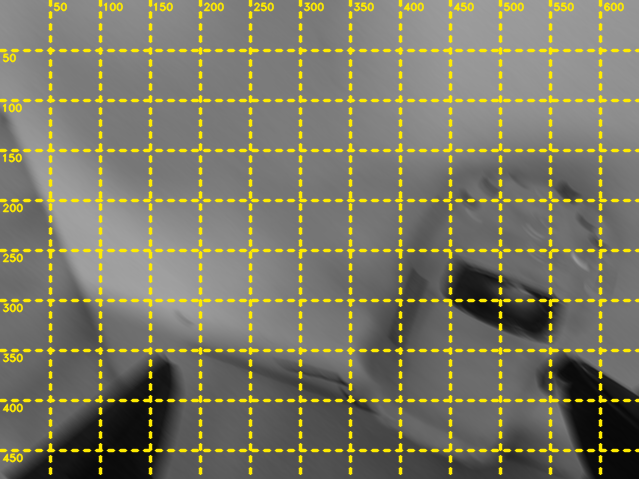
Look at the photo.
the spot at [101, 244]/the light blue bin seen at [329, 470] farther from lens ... the spot at [101, 244]
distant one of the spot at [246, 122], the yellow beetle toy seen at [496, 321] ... the spot at [246, 122]
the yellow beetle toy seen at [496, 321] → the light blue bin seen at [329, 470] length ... 9.7 cm
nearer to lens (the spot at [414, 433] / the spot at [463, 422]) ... the spot at [463, 422]
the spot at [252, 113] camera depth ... 15.9 cm
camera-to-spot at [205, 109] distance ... 16.6 cm
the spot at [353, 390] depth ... 20.6 cm
